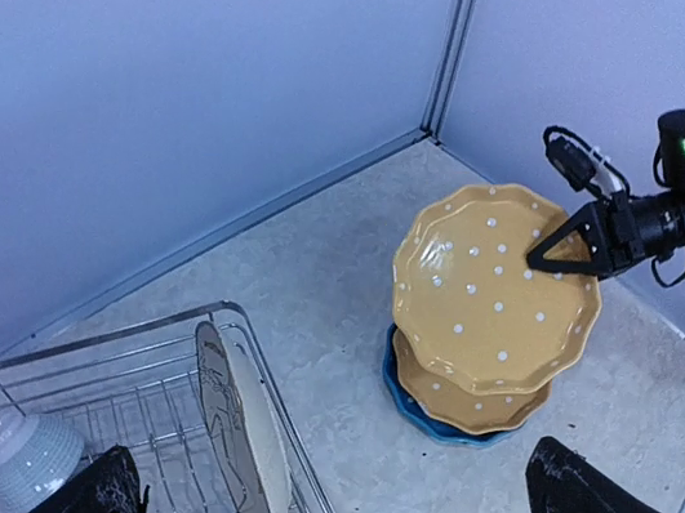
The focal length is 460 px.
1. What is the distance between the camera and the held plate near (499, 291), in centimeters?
about 39.8 centimeters
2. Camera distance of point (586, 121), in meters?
about 0.646 meters
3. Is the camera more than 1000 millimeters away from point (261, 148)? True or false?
false
